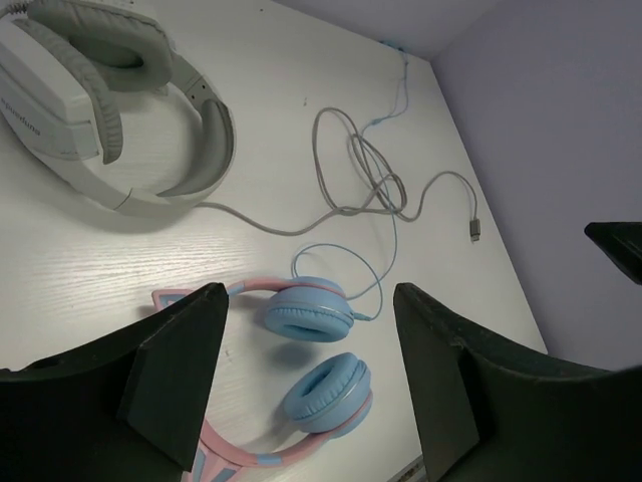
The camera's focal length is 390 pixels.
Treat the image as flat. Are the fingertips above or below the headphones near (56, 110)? below
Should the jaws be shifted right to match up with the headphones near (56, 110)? nope
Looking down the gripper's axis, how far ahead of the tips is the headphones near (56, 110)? about 0.167 metres
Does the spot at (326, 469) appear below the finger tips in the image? yep
